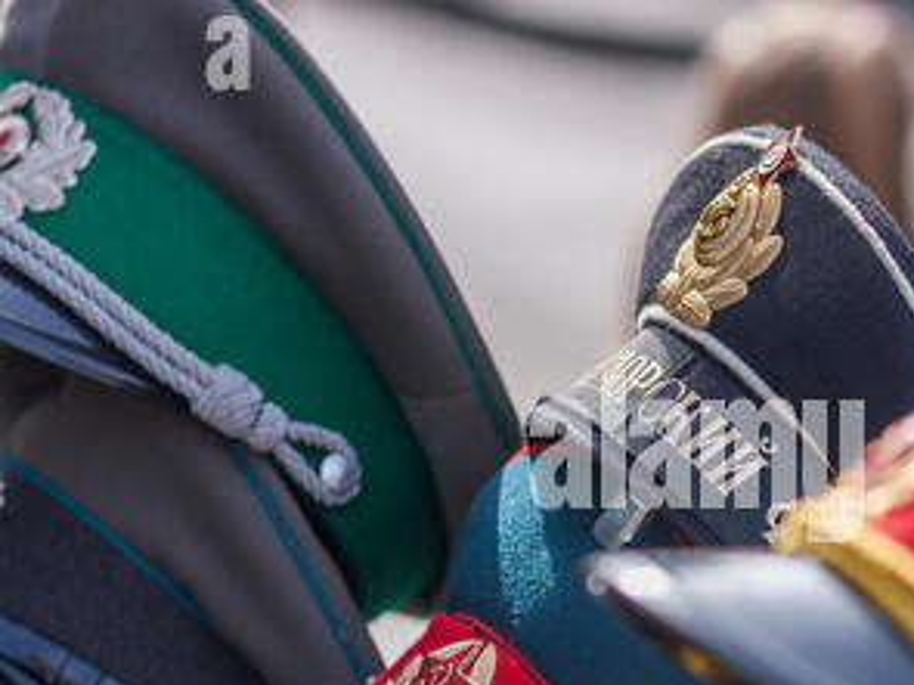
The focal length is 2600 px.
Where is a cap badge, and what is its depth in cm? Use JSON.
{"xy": [732, 240], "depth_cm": 77.8}
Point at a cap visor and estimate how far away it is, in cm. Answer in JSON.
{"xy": [844, 683], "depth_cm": 60.3}
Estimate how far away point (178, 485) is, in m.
0.831
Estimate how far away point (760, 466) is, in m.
0.752
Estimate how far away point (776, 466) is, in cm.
75.2
